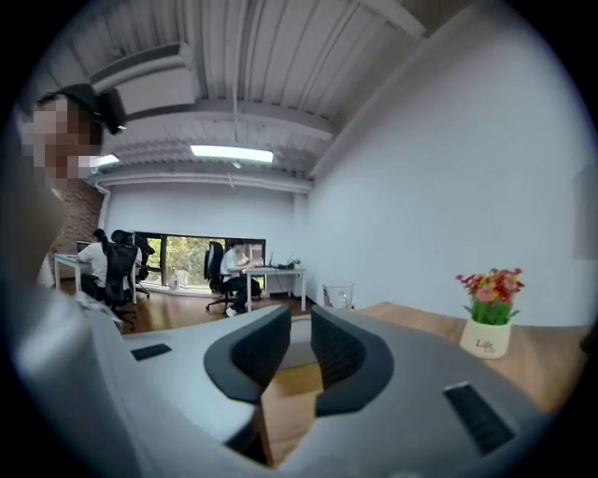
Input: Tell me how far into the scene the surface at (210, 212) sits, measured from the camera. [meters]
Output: Roughly 3.109 meters from the viewpoint.
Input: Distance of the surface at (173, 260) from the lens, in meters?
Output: Approximately 2.822 meters.
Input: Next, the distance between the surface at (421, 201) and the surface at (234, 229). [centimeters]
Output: They're about 349.2 centimeters apart.
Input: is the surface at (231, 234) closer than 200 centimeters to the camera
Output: no
